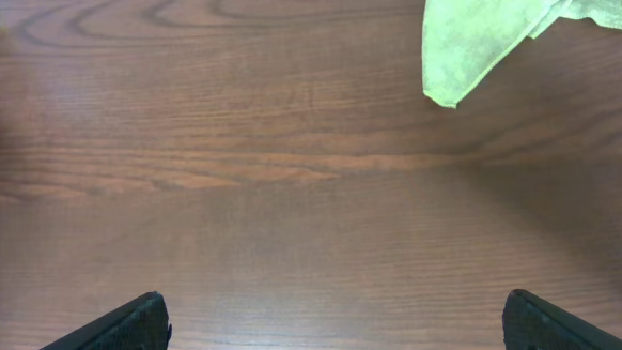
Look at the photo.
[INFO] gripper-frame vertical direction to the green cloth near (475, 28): up
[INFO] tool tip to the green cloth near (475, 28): 0.368 metres
